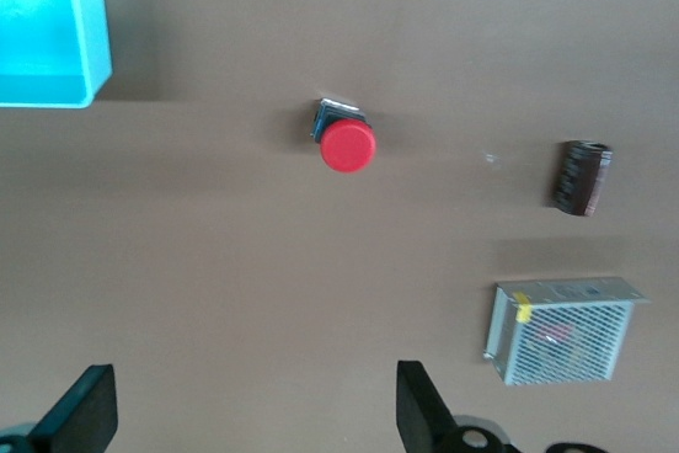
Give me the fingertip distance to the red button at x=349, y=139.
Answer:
20.0 cm.
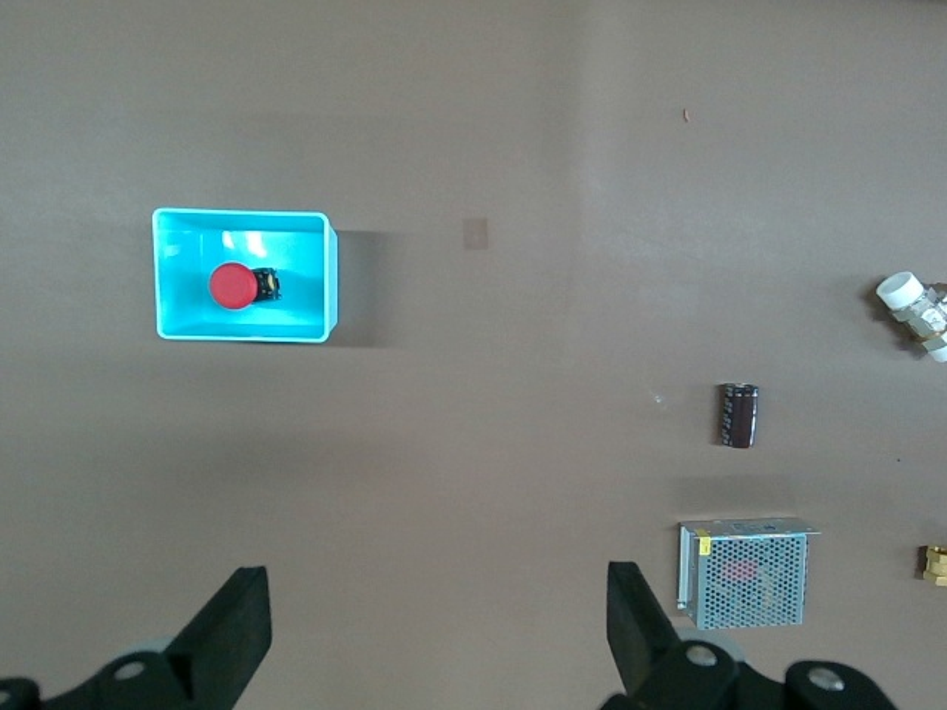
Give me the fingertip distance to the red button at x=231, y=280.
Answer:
37.8 cm.
